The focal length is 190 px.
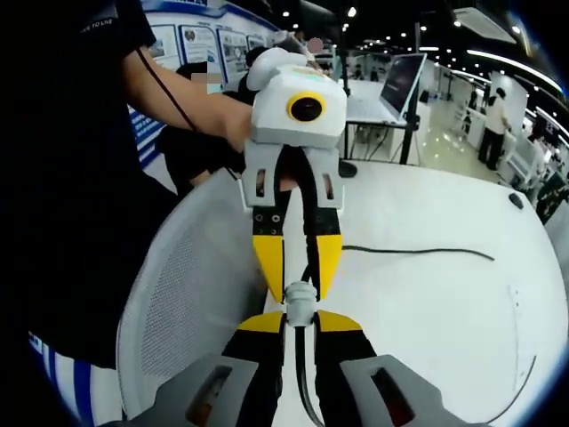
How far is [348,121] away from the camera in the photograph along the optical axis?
0.470m

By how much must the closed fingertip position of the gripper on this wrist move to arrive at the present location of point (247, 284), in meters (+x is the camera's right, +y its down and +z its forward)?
(-0.085, 0.050, 0.190)

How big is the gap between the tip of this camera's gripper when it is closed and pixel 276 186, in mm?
91

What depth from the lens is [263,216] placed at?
127 millimetres

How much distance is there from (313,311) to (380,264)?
0.248 m

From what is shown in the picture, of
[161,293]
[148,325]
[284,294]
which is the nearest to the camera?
[284,294]

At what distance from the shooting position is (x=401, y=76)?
1.291 ft

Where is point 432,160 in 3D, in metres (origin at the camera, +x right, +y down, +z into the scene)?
(1.962, -0.857, 2.009)

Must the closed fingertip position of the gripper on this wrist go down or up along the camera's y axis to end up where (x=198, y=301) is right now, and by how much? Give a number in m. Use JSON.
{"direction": "down", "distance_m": 0.061}

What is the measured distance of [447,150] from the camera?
86.47 inches

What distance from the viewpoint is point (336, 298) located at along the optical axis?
0.923ft

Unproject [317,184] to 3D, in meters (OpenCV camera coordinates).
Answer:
(0.019, -0.029, 0.144)

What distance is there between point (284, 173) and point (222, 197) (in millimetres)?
172

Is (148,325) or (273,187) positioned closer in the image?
(273,187)

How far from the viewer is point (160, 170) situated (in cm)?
117.1

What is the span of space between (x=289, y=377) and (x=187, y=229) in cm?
26.9

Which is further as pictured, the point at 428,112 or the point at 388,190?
the point at 428,112

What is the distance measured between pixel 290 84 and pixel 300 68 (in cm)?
3.1

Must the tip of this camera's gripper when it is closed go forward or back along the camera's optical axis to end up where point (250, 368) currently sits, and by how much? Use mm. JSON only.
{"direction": "back", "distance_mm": 78}

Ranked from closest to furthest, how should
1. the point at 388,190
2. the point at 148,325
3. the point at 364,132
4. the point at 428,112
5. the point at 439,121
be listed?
the point at 148,325, the point at 388,190, the point at 428,112, the point at 364,132, the point at 439,121

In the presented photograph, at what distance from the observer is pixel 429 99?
307.2 cm

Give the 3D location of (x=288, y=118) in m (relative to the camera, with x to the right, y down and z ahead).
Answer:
(-0.003, -0.073, 0.119)

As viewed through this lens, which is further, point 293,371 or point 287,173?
point 293,371

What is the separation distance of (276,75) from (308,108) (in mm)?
32

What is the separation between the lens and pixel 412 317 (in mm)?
235

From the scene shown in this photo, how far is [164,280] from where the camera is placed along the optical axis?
20.9cm

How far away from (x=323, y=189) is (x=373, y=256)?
240 millimetres
